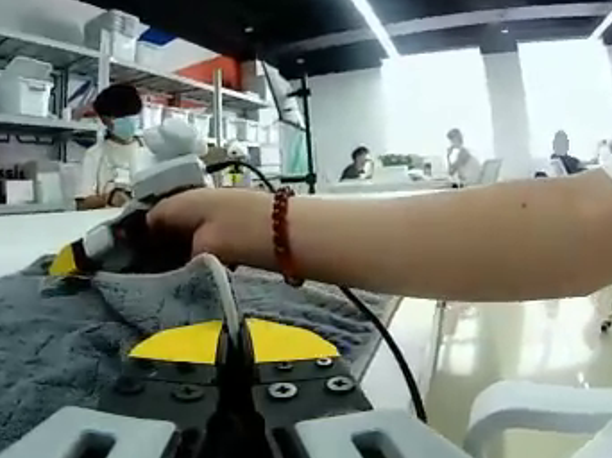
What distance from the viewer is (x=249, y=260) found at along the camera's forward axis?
0.27 m

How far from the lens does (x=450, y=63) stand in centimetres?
508.3

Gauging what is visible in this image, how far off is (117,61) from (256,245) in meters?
2.90

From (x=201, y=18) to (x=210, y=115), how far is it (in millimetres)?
1173

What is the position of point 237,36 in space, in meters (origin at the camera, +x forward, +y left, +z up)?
(4.352, 0.830, 2.455)

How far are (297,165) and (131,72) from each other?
1.71m

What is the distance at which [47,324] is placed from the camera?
0.22 meters

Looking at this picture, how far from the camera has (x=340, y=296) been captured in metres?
0.34

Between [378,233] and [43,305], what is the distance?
0.853ft

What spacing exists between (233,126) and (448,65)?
11.263 feet

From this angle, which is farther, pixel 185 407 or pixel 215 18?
pixel 215 18

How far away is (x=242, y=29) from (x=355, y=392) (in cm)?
491.3

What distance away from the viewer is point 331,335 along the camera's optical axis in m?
0.26

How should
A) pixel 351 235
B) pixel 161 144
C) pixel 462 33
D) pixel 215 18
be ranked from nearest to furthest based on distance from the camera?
pixel 351 235 < pixel 161 144 < pixel 215 18 < pixel 462 33

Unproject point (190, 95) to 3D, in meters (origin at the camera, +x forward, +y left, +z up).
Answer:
(3.755, 1.228, 1.426)

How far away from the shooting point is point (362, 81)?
5.69 meters

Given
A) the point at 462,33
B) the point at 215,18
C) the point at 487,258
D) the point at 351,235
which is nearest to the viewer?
the point at 487,258

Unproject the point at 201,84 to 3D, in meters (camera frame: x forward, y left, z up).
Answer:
(3.496, 1.034, 1.438)

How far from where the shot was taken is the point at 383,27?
177.40 inches

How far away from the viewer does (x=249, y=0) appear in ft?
11.97

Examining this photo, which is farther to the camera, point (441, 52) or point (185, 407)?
point (441, 52)

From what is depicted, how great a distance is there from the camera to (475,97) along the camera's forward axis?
503.0 cm

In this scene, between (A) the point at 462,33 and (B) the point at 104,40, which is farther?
(A) the point at 462,33
